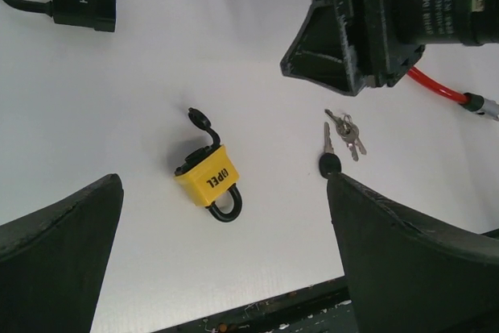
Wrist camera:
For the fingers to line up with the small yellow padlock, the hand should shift 16 mm to the left.
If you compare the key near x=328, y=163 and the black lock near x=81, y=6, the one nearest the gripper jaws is the black lock.
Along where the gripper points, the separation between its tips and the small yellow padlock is 76 mm.
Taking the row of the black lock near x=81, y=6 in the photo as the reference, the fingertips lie below it.
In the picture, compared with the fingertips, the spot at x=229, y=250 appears lower.
